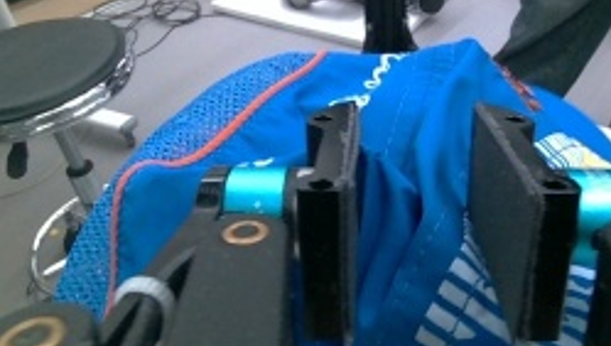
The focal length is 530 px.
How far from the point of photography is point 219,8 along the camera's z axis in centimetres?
225.5

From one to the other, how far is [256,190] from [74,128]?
1780 millimetres

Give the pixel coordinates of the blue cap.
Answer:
[420, 136]

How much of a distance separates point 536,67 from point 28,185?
1.374 m

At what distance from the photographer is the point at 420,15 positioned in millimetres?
2097

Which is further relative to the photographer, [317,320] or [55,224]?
[55,224]

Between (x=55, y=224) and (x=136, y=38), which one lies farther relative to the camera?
(x=136, y=38)

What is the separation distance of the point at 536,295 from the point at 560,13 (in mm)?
1205

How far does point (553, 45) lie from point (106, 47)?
3.053 feet

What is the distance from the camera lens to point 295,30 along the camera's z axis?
6.709 ft

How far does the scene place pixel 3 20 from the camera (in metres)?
1.545

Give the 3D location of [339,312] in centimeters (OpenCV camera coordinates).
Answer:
(0.6, 2.2, 8.5)

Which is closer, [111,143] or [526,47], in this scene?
[526,47]

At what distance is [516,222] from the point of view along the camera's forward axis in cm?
8.1

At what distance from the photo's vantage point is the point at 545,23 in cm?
112.2

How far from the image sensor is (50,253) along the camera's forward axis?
50.76 inches

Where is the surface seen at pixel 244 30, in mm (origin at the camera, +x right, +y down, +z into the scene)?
(-241, -570, 2118)

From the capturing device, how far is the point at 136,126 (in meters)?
1.624
